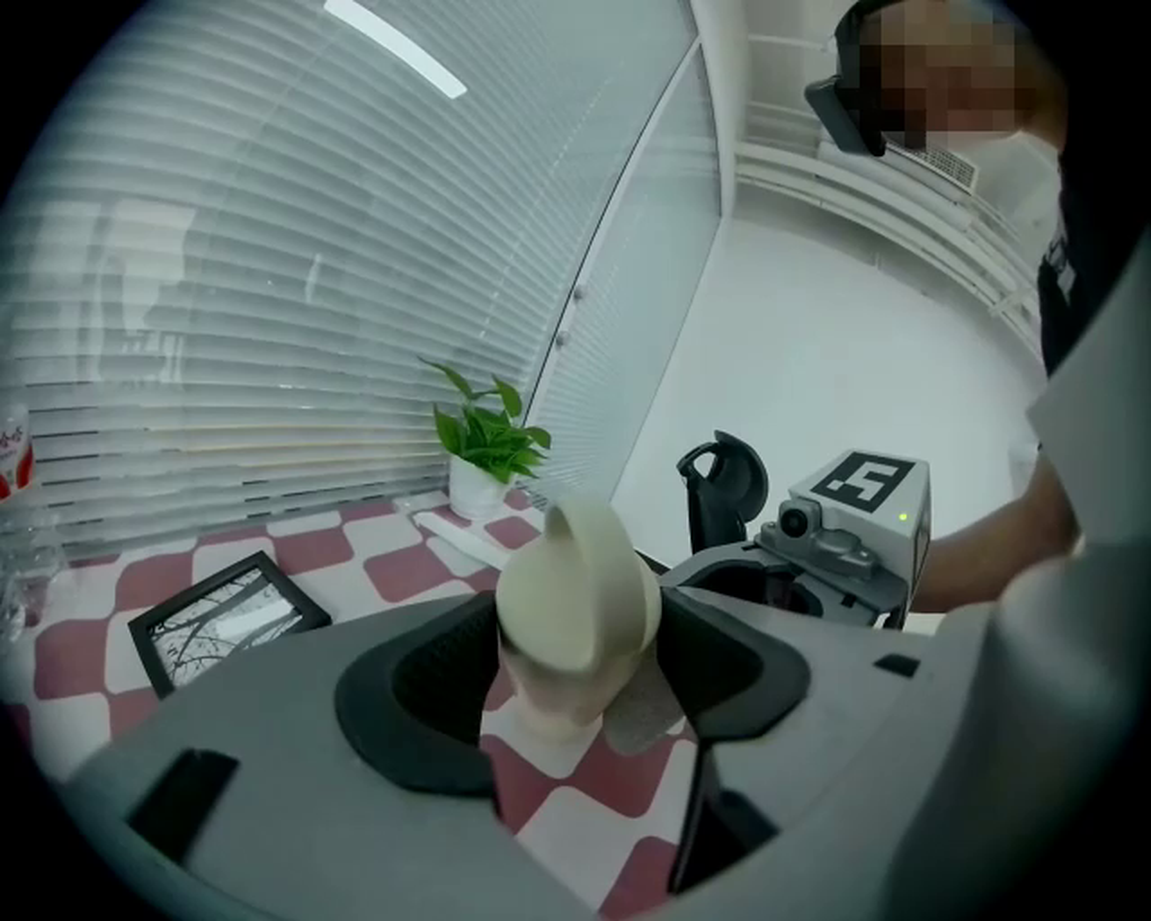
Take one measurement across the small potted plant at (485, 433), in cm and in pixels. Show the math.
Physical size ≈ 12.7 cm
Edges: (442, 442), (529, 426)
Apparent size = sqrt((529 - 442)^2 + (442 - 426)^2) = 88 px
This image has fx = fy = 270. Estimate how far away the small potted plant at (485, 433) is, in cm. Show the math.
Depth = focal length * physical size / apparent size = 270 * 12.7 / 88 = 39.0 cm
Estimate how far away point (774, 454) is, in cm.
133.5
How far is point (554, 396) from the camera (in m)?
0.669
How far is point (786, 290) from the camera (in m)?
1.224
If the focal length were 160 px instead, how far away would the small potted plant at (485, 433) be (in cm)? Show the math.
Depth = focal length * physical size / apparent size = 160 * 12.7 / 88 = 23.1 cm
